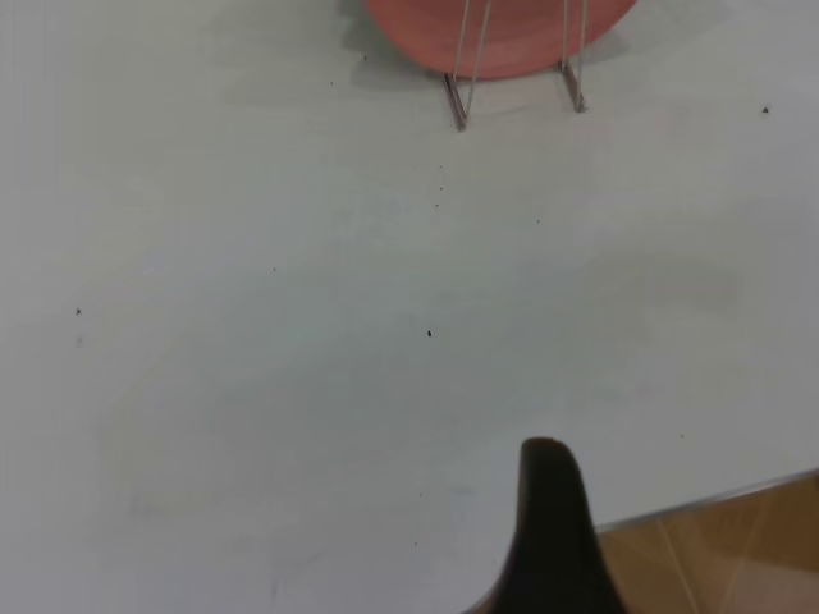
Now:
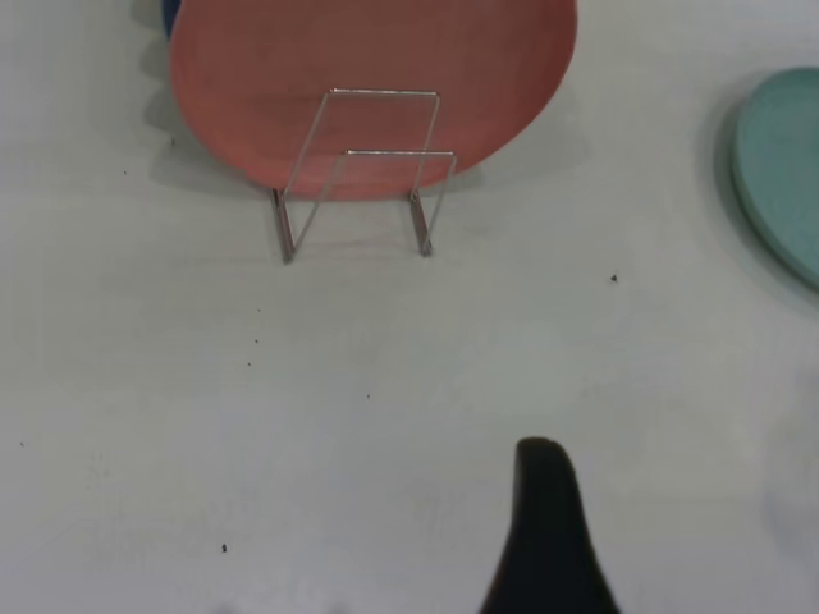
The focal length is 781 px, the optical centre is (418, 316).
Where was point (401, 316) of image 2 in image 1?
[561, 160]
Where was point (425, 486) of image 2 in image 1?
[594, 285]
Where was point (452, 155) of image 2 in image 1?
[592, 18]
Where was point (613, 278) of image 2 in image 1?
[764, 110]
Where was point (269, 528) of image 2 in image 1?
[464, 320]
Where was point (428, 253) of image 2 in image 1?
[581, 109]
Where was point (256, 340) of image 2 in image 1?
[441, 189]
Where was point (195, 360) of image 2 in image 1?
[395, 206]
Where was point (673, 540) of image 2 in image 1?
out of view
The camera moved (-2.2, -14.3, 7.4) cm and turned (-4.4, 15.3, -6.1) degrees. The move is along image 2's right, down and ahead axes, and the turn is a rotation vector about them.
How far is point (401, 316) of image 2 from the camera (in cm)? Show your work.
In image 1: (561, 160)
Lens distortion: small
With the camera's turn undone = (561, 160) rotated by (4.4, -15.3, 6.1) degrees = (371, 104)
Parallax in y = 104 - 316 = -212 px
Pixels from centre = 104 - 316 = -212 px
Depth = (focal length * move down - pixels from centre * move ahead) / parallax = (781 * (-14.3) - (-212) * 7.4) / (-212) = (-11168.3 - (-1568.8)) / (-212) = -9599.5 / (-212) = 45.3 cm
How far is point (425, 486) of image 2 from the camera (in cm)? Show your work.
In image 1: (594, 285)
Lens distortion: small
With the camera's turn undone = (594, 285) rotated by (4.4, -15.3, 6.1) degrees = (389, 233)
Parallax in y = 233 - 486 = -253 px
Pixels from centre = 233 - 316 = -83 px
Depth = (focal length * move down - pixels from centre * move ahead) / parallax = (781 * (-14.3) - (-83) * 7.4) / (-253) = (-11168.3 - (-614.2)) / (-253) = -10554.1 / (-253) = 41.7 cm
